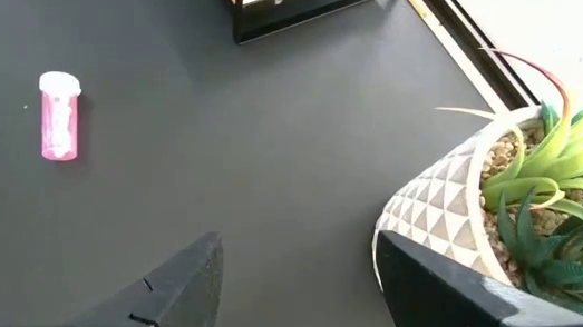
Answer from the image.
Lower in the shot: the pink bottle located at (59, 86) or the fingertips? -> In the shot, the fingertips appear lower than the pink bottle located at (59, 86).
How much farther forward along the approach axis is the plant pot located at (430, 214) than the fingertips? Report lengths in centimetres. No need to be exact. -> 9 centimetres from the fingertips.
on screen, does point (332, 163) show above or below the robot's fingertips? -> In the picture, point (332, 163) is above the robot's fingertips.
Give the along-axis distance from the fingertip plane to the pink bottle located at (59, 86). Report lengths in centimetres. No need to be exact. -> Estimated 19 centimetres.
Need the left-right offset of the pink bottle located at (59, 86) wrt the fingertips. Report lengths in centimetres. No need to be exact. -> 17 centimetres to the left or so.
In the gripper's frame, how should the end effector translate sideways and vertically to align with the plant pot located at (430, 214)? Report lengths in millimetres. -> It's 76 millimetres to the right and 27 millimetres down in the gripper's frame.
